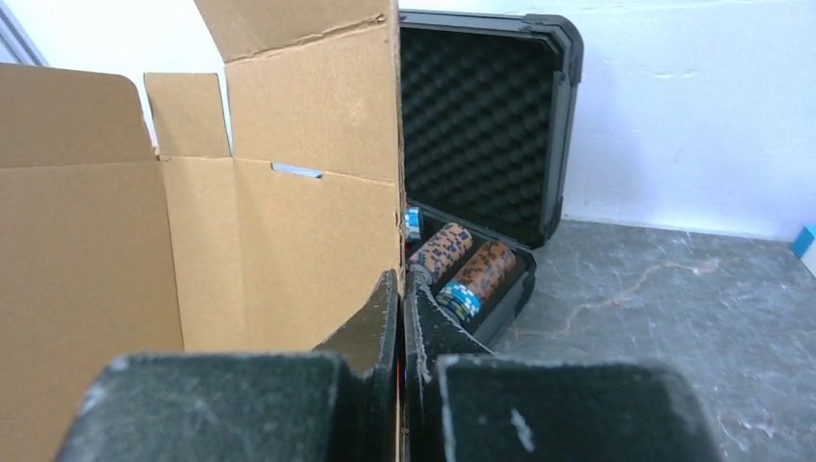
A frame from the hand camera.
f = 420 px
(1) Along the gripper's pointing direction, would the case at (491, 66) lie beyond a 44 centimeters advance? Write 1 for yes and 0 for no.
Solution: 0
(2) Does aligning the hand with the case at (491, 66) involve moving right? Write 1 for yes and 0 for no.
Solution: 1
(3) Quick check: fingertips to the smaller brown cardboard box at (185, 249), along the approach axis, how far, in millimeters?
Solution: About 102 millimeters.
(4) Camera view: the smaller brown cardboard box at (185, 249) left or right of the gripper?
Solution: Left.
